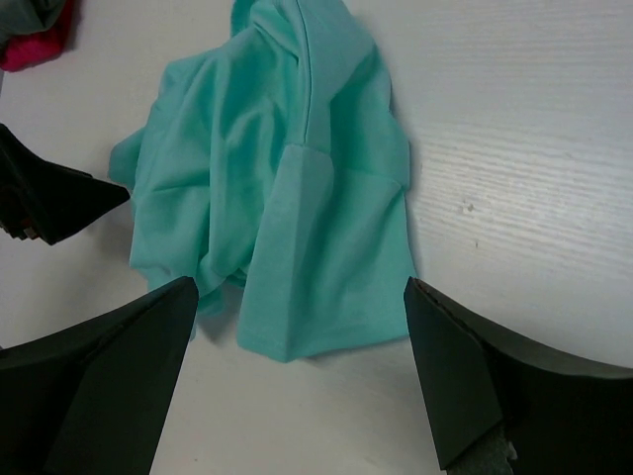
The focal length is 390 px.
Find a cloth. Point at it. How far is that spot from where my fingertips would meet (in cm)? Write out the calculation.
Where the fingertips would meet: pixel (300, 286), depth ~ 14.9 cm
Cloth: pixel (264, 168), depth ~ 25.1 cm
Forward = object depth - fingertip depth = 25.1 - 14.9 = 10.2 cm
Right of the fingertips ~ -2.7 cm
Down from the fingertips ~ -6.5 cm
Distance = sqrt(forward**2 + right**2 + down**2) = sqrt(10.2**2 + (-2.7)**2 + (-6.5)**2) = 12.4 cm
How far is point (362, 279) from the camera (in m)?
0.25
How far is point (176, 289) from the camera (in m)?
0.13
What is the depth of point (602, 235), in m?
0.20
